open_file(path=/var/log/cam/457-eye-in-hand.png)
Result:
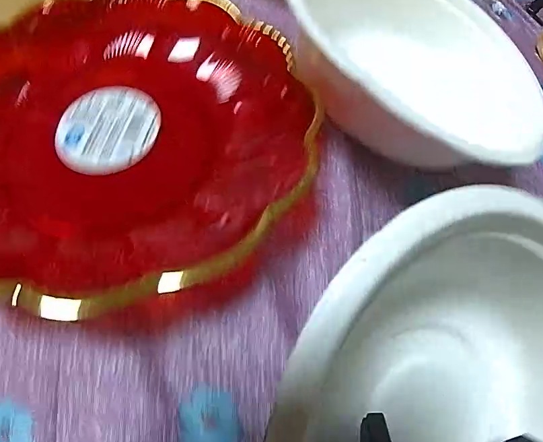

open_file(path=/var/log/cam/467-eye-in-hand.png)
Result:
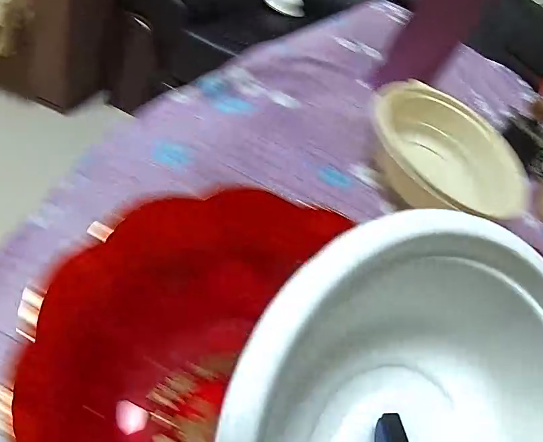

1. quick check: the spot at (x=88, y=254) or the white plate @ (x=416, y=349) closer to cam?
white plate @ (x=416, y=349)
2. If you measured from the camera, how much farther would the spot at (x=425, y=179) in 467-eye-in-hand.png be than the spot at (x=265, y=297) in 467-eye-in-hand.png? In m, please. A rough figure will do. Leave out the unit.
0.05
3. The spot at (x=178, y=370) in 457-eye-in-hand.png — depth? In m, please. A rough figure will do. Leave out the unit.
0.12
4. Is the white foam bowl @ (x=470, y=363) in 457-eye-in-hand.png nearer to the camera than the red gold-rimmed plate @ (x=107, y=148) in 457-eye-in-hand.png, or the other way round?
white foam bowl
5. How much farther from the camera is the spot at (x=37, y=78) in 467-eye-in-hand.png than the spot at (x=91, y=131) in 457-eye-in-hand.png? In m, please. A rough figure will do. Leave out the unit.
1.08
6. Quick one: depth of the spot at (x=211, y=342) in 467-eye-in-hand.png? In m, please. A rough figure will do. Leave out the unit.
0.19
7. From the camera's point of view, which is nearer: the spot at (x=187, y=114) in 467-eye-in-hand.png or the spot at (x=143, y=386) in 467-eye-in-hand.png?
spot at (x=143, y=386) in 467-eye-in-hand.png
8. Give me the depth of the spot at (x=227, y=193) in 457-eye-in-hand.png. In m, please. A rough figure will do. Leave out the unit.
0.15
